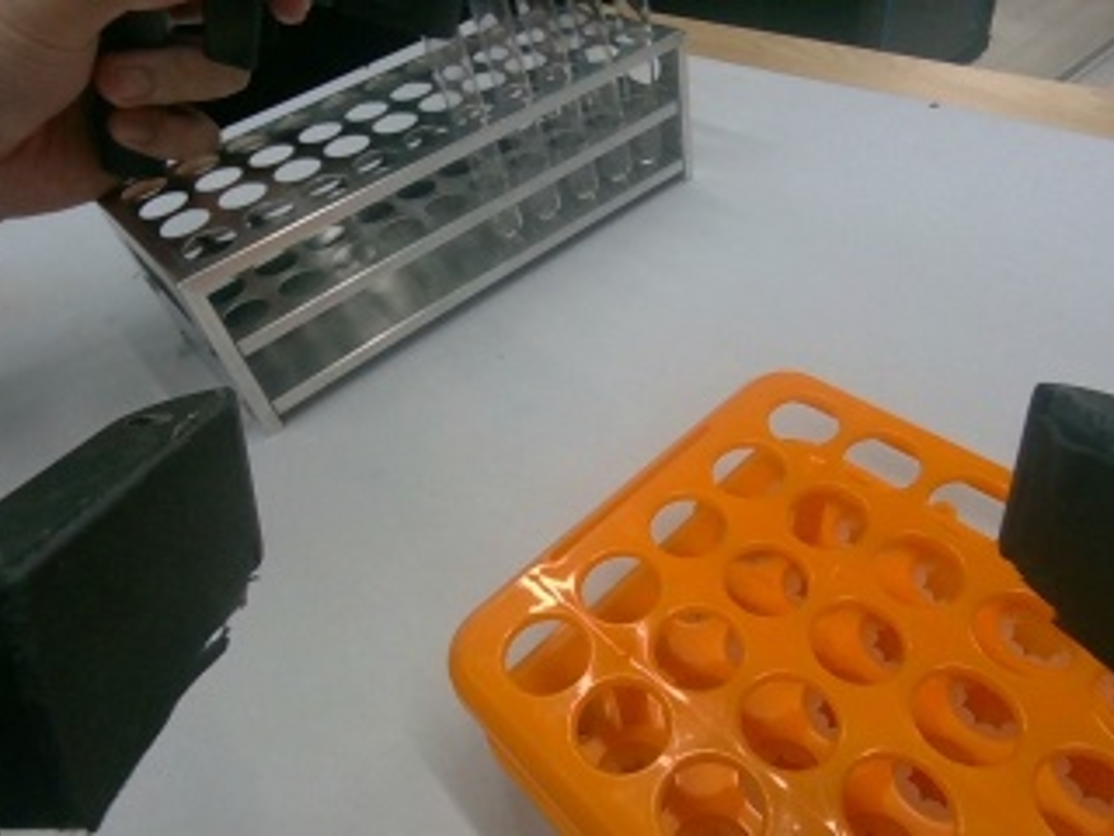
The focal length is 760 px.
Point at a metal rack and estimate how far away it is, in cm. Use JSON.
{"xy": [360, 214], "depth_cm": 29.9}
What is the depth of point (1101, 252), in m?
0.299
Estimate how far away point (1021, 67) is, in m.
1.920
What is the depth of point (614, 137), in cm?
34.4
